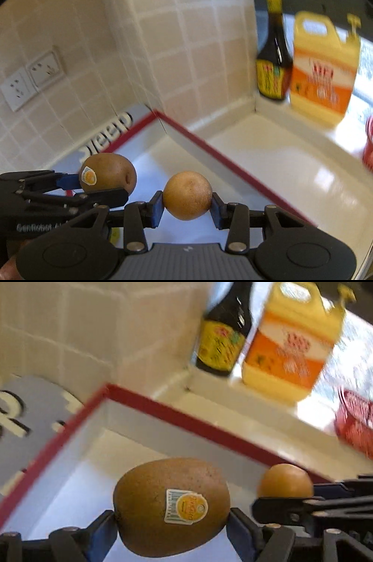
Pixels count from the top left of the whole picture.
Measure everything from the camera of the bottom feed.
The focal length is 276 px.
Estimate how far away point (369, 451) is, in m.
0.427
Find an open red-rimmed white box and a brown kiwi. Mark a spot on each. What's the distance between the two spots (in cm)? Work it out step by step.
Open red-rimmed white box: pixel (171, 414), depth ≈ 27.5 cm
Brown kiwi: pixel (171, 508), depth ≈ 12.3 cm
Gap in the image plane ≈ 5.9 cm
Depth gap = 27.5 − 12.3 = 15.2 cm
Total distance = √(gap in the image plane² + depth gap²) = √(5.9² + 15.2²) = 16.3 cm
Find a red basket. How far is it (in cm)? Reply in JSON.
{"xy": [371, 433], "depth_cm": 40.3}
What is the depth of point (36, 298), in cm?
26.0
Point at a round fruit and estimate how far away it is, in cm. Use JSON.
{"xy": [284, 482], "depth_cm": 18.0}
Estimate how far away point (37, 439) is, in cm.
29.1
